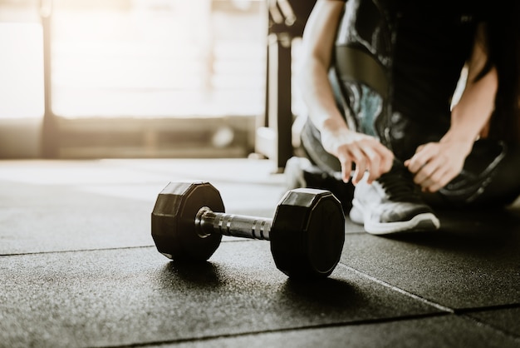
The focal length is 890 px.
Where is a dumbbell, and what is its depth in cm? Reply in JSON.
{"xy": [286, 231], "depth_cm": 125.2}
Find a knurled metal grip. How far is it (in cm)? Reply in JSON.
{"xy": [232, 225], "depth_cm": 134.4}
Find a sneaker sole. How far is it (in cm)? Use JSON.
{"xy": [397, 226], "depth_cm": 163.9}
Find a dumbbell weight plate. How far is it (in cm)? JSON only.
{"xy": [307, 233], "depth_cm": 124.1}
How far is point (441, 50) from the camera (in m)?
1.975
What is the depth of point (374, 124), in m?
1.889
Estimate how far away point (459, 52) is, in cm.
197.0
